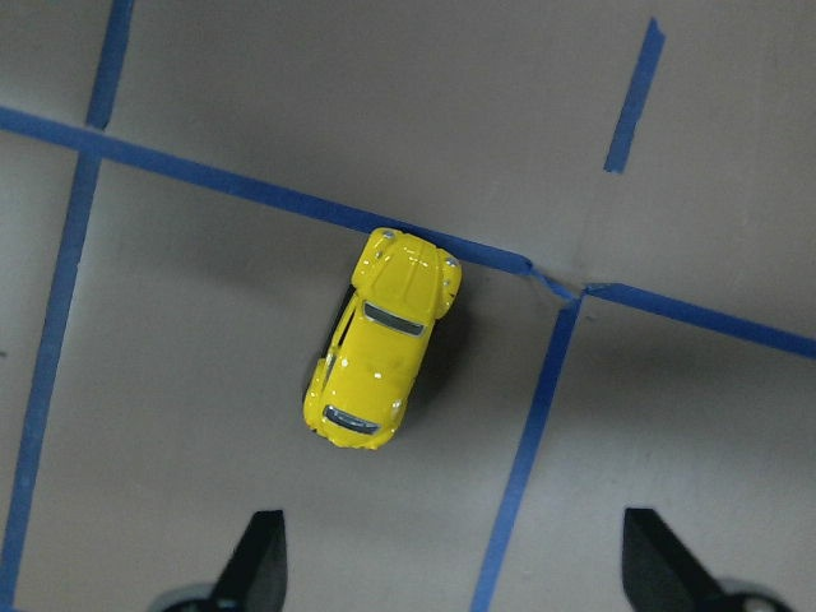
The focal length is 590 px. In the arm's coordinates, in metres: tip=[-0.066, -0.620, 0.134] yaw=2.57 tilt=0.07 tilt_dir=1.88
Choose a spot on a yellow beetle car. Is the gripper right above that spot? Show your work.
Yellow beetle car: at (406, 279)
Going straight down, the gripper lands at: (420, 380)
Gap right in the picture: about -0.008 m
Gap up in the picture: about 0.054 m
Picture right, in the arm's axes = (cos(yaw), sin(yaw)) = (cos(2.57), sin(2.57)) = (-0.841, 0.541)
Picture up, in the arm's axes = (-sin(yaw), cos(yaw)) = (-0.541, -0.841)
Move = gap right * picture right + gap up * picture up = -0.008 * (-0.841, 0.541) + 0.054 * (-0.541, -0.841) = (-0.022, -0.050) m
Target = tip + move = (-0.066, -0.620) + (-0.022, -0.050) = (-0.088, -0.670) m
Distance to move = sqrt((-0.022)^2 + (-0.050)^2) = 0.055 m
Lined up (within 0.02 m)? 0.055 >= 0.02, so no
